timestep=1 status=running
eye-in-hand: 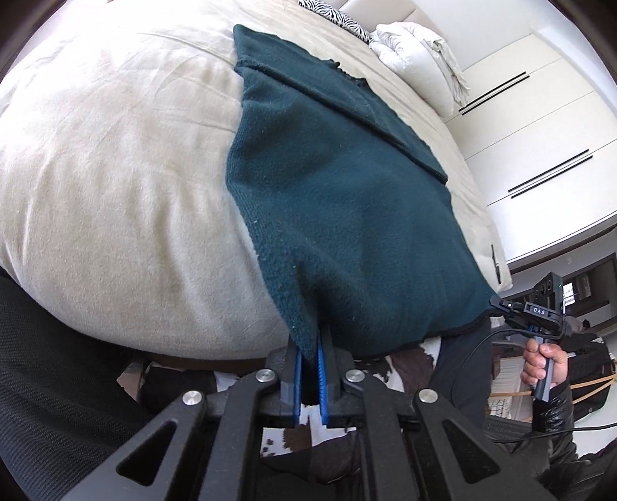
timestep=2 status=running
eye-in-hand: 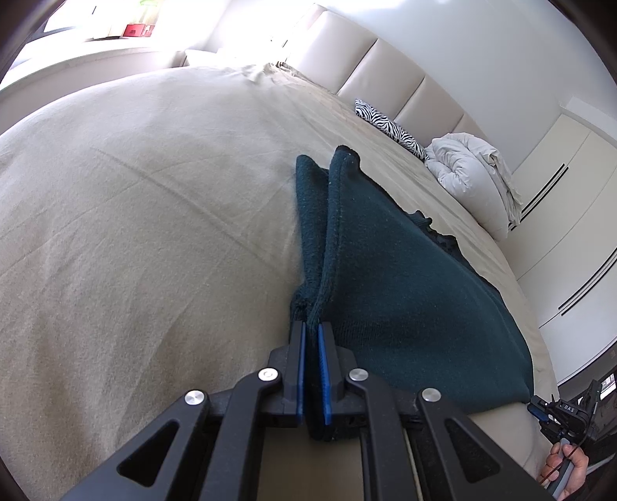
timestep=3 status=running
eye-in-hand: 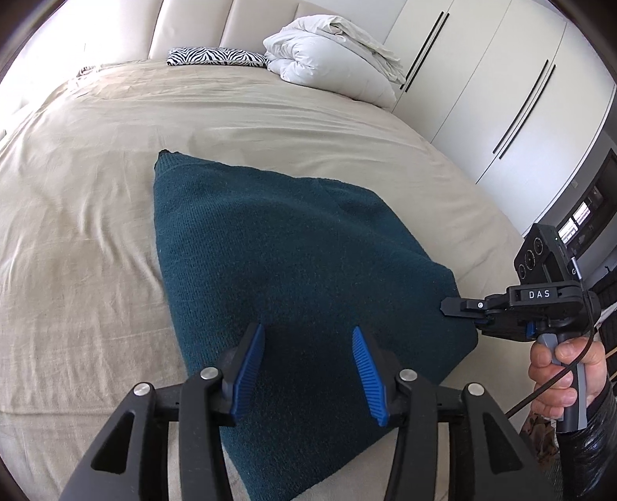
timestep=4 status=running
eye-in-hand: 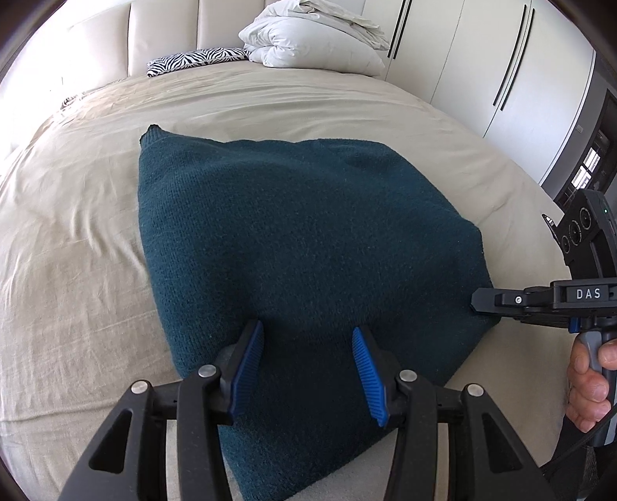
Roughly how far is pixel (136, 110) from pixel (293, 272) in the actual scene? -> 59.2 cm
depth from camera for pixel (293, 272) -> 11.4 cm
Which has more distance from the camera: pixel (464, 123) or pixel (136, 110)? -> pixel (464, 123)
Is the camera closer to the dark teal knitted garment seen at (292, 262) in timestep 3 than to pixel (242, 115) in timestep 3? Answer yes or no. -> yes
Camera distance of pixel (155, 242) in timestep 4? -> 11.7 cm
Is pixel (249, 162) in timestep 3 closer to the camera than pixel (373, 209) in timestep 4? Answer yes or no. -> no
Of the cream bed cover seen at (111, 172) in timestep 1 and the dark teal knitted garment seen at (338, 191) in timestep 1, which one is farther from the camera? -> the dark teal knitted garment
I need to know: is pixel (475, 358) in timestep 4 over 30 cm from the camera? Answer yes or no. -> no
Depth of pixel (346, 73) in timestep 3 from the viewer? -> 86.8 cm
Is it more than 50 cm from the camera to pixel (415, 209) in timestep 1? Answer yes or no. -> no
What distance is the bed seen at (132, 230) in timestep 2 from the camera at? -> 9.0 cm
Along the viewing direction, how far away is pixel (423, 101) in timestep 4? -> 82.4 cm
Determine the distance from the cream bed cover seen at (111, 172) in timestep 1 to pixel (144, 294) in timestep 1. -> 7.4 cm
